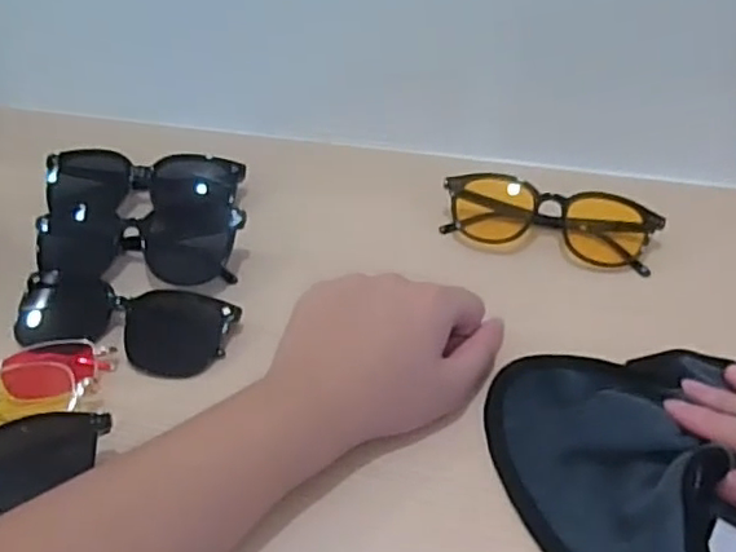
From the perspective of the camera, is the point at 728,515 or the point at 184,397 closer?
the point at 728,515

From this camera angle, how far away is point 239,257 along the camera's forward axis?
0.484 meters

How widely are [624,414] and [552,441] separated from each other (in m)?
0.039

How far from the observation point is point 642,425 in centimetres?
36.9

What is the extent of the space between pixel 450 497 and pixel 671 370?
5.59 inches

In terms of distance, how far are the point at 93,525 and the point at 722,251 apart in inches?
20.56

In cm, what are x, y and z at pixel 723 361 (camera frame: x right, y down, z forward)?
(19.8, 4.7, 41.0)

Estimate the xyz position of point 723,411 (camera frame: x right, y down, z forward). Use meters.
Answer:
(0.177, 0.068, 0.367)

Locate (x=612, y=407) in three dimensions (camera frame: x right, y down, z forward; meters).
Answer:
(0.126, 0.068, 0.379)

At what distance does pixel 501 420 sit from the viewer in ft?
1.273

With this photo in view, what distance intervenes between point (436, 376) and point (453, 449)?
39mm

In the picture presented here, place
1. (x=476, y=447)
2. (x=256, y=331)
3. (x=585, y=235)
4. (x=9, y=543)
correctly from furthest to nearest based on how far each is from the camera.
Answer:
(x=585, y=235)
(x=256, y=331)
(x=476, y=447)
(x=9, y=543)

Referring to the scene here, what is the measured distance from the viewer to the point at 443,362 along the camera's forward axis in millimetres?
383

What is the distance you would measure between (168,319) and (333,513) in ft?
0.524

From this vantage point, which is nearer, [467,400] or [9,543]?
[9,543]

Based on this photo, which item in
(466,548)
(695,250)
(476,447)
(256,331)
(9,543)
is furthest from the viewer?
(695,250)

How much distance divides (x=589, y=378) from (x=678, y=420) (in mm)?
48

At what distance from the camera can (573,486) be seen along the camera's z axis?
13.96 inches

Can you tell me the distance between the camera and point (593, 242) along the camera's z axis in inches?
19.19

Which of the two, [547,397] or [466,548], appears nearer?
[466,548]

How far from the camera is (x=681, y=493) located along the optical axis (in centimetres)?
33.2

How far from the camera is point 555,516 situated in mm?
346

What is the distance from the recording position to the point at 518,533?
0.345 meters
